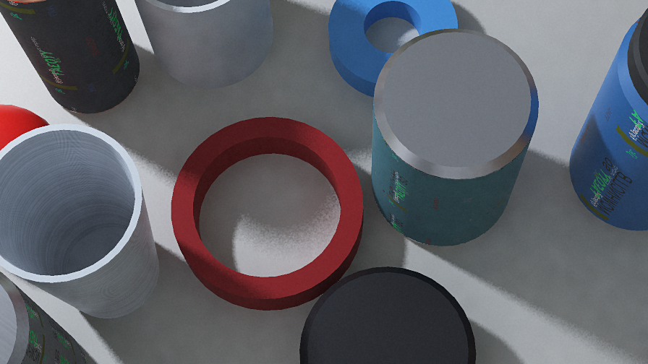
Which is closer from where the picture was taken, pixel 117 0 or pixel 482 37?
pixel 482 37

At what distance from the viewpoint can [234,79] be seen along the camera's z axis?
0.636 m

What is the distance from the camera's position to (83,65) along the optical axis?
57.9cm

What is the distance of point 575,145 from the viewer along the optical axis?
0.600 meters

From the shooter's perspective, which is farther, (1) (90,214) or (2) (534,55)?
(2) (534,55)

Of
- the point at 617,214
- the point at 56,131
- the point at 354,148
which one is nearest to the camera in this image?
the point at 56,131

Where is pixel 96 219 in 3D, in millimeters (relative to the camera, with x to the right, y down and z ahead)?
(-118, 20, 599)

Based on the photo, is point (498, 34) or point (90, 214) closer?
point (90, 214)

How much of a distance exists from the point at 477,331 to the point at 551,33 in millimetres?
176

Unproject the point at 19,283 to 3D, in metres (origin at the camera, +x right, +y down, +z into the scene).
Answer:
(-0.160, 0.053, 0.605)

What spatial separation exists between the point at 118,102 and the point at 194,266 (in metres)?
0.111

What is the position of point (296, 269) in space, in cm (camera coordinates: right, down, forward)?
(-1.4, 4.6, 60.3)

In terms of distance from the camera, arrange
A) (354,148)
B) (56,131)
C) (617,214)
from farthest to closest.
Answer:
(354,148)
(617,214)
(56,131)

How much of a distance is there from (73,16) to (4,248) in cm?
11.2

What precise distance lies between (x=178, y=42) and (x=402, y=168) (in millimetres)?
147

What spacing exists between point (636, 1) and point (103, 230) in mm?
323

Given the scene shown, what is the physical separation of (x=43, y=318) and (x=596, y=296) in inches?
10.91

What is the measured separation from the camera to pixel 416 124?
1.673 ft

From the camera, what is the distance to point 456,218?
0.557 metres

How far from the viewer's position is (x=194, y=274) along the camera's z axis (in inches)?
23.67

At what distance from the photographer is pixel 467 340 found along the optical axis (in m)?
0.552

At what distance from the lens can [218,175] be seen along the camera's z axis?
2.041 ft

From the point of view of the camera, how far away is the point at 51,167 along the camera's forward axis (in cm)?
53.9
